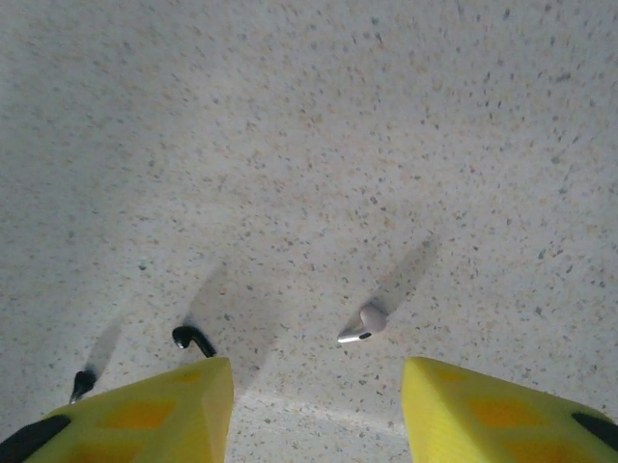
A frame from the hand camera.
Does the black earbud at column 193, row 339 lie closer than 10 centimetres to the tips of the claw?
No

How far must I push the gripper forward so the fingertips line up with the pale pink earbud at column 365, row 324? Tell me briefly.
The pale pink earbud at column 365, row 324: 11.6 centimetres.

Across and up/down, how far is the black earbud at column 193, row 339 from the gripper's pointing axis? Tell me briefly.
Shift 8.1 centimetres to the left and 10.4 centimetres down.

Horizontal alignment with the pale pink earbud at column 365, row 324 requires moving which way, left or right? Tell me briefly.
Right.

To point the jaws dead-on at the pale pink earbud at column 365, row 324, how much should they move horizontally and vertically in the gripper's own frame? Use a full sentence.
Move the gripper 3.2 centimetres to the right and 8.0 centimetres down.

